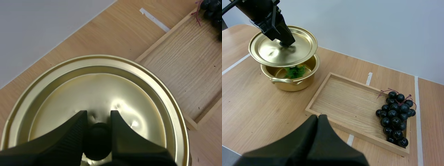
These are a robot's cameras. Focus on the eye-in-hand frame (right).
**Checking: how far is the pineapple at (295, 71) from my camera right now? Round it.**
I'd estimate 39 cm.

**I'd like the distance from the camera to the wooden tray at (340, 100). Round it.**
Depth: 39 cm.

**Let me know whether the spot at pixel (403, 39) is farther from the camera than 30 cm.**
yes

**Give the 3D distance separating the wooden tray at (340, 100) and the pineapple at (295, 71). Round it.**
The distance is about 15 cm.

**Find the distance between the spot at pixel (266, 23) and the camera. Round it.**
26 cm from the camera.

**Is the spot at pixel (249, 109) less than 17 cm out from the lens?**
no

